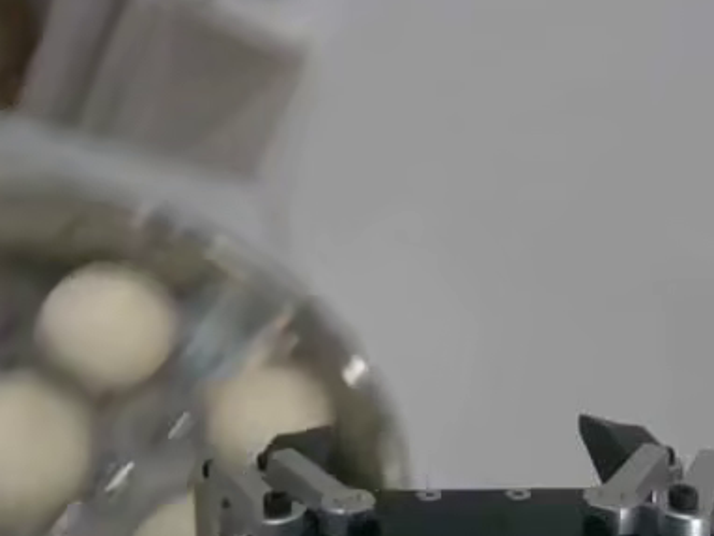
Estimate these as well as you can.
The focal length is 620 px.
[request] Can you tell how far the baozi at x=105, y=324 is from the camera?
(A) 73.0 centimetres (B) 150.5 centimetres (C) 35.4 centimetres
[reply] C
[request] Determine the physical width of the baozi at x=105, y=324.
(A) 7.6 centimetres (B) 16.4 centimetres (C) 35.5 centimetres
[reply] A
